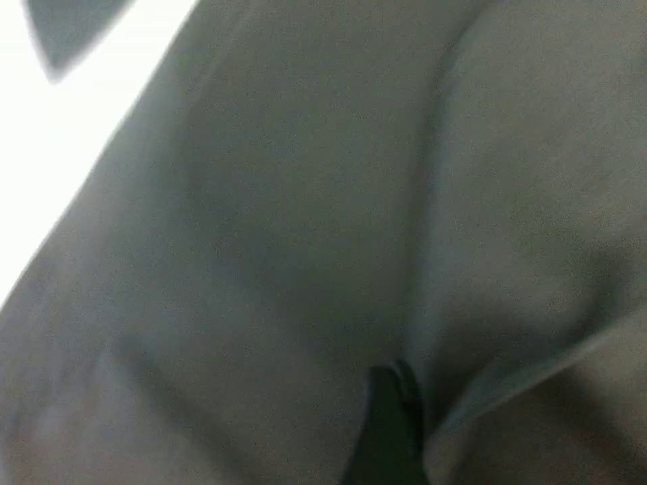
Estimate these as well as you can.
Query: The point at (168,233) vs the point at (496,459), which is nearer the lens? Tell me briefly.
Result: the point at (496,459)
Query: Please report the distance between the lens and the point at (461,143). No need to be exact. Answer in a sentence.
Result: The point at (461,143) sits about 22 cm away.
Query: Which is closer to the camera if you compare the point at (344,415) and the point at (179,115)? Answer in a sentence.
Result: That would be the point at (344,415).
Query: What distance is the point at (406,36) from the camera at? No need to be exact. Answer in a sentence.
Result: It's 23 cm away.
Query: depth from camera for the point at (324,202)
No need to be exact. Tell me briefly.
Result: 23 cm from the camera.
